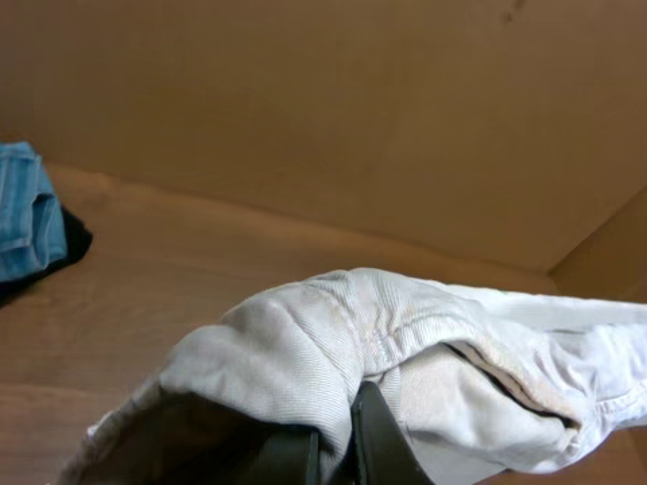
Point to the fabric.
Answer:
(349,336)

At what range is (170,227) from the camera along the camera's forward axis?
75.9 cm

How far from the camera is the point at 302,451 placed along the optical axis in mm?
63

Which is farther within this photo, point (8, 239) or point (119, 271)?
point (119, 271)

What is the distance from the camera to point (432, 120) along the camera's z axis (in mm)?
757

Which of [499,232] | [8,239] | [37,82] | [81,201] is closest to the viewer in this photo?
[8,239]

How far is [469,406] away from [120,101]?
0.682 meters

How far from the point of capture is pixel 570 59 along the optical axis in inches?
27.45

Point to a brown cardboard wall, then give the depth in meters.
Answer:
(375,109), 0.728 meters

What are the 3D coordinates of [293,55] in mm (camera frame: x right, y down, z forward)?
(-44, -271, 636)

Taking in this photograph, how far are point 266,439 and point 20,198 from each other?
63.4 cm

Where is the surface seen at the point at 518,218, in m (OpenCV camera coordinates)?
(0.453, -0.055, 1.003)

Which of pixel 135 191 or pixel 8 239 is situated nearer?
pixel 8 239

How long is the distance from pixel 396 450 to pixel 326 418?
0.016 meters

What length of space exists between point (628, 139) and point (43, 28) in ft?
3.334

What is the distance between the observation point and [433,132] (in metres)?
0.780

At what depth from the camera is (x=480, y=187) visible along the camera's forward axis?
2.985ft

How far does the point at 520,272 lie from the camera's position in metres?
1.136

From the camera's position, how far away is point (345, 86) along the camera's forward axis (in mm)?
687
